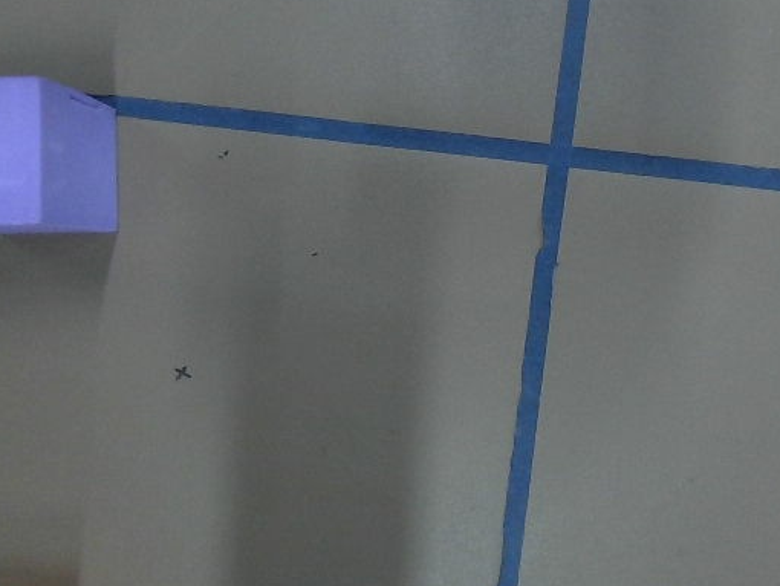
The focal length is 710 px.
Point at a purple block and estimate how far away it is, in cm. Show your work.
Position in the image: (31, 155)
Endpoints: (39, 78), (39, 231)
Span in the image = 231 - 78 = 153 px
Physical span ≈ 6.1 cm
Distance = focal length · physical span / span in the image = 710 · 6.1 / 153 = 28.3 cm
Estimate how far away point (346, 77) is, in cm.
33.7
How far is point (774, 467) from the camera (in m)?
0.328
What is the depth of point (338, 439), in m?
0.335
